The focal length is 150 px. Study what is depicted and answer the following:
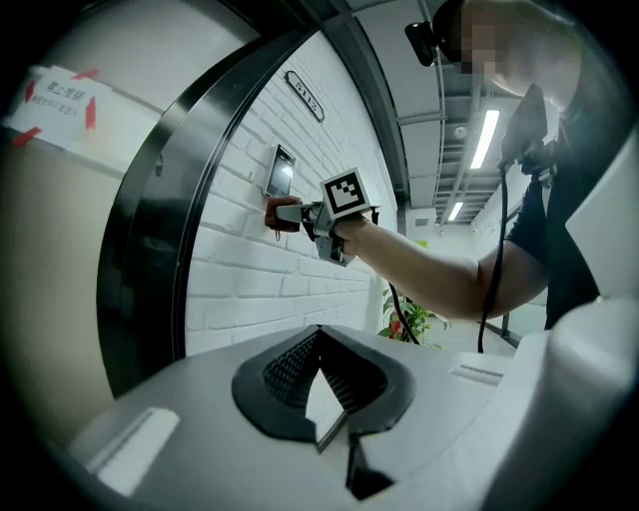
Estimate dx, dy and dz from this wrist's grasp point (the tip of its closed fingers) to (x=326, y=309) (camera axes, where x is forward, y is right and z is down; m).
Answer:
(0.504, 0.021, 0.184)

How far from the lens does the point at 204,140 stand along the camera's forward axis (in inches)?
7.05

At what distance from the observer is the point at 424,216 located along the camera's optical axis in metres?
3.474

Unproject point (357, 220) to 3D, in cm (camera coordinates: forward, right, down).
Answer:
(24.5, 6.3, -5.7)

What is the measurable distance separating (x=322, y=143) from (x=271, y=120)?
304mm

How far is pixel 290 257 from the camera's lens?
43.0cm

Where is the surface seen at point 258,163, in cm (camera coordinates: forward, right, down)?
(32.4, -15.3, -22.5)

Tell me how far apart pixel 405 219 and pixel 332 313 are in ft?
12.799

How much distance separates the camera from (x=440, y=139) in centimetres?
152.7

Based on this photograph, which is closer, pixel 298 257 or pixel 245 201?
pixel 245 201

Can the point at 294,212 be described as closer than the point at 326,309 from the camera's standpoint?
Yes

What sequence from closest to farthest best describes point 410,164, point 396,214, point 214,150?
point 214,150 < point 410,164 < point 396,214

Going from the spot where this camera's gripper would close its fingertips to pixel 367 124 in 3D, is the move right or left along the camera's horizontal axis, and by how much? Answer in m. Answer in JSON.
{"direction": "right", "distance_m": 0.586}

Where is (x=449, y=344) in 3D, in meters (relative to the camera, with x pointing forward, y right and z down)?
(3.099, 3.683, 2.588)

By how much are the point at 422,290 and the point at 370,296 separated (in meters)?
1.109

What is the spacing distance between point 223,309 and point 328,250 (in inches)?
9.57

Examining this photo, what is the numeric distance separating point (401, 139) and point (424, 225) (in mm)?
2779

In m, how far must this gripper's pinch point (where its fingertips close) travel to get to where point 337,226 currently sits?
0.166

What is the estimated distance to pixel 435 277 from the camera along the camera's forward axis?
19.2 cm

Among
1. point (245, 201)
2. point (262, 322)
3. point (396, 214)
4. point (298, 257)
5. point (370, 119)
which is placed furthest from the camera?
point (396, 214)

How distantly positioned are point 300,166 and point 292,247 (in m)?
0.273

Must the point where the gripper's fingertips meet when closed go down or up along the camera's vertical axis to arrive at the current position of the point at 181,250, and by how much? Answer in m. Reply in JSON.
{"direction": "up", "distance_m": 0.059}

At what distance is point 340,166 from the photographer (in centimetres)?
72.9

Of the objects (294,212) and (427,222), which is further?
(427,222)

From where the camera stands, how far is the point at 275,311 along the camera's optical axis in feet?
1.248

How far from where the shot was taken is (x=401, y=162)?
2.510 m

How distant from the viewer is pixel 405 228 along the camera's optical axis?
3.603m
